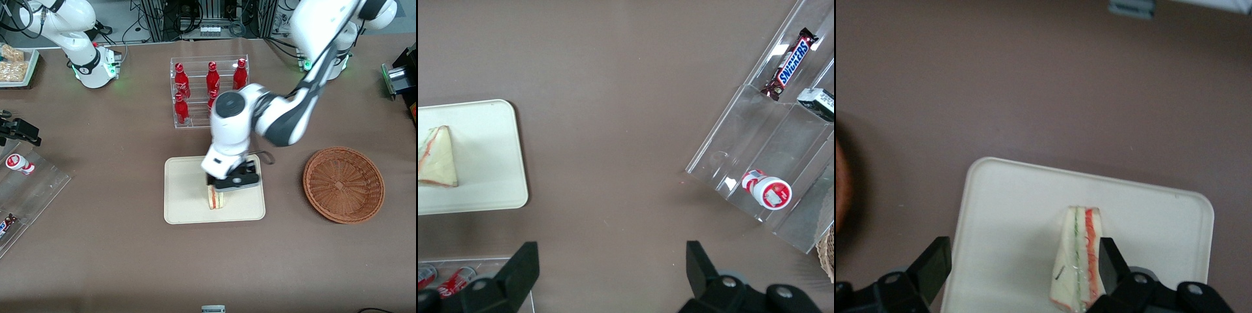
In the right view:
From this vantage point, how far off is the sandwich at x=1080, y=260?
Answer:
13.8 in
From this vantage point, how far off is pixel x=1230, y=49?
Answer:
16.3 in
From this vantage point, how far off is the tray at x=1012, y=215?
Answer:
15.1 in
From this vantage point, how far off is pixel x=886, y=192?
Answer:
15.2 in
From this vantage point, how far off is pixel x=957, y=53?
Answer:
16.1 in
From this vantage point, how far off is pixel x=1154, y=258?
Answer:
14.9 in
